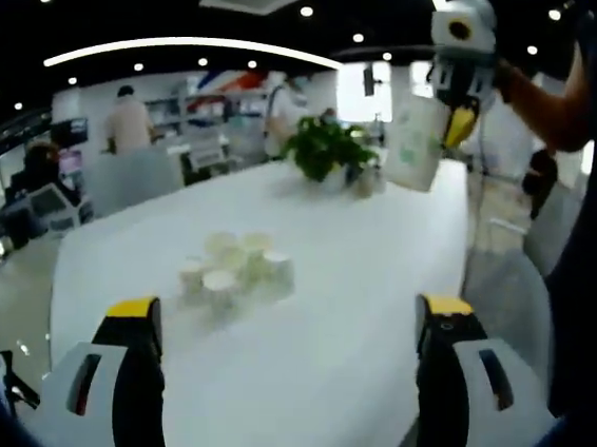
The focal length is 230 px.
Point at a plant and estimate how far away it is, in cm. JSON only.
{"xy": [321, 147], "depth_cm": 76.3}
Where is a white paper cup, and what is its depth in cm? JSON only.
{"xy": [422, 117], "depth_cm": 16.5}
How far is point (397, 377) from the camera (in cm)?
21.7
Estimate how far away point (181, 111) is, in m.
4.493
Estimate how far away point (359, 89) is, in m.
5.067
